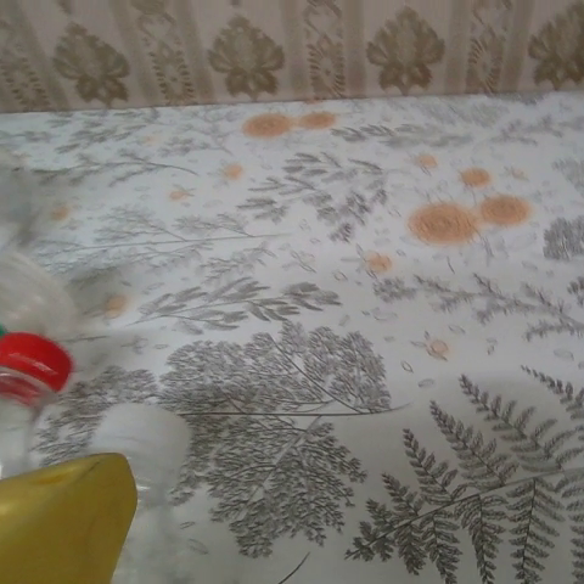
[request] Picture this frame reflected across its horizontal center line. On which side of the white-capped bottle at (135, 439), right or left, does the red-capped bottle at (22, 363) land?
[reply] left
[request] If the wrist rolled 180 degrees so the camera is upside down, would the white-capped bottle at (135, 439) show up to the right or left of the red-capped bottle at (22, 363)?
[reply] left
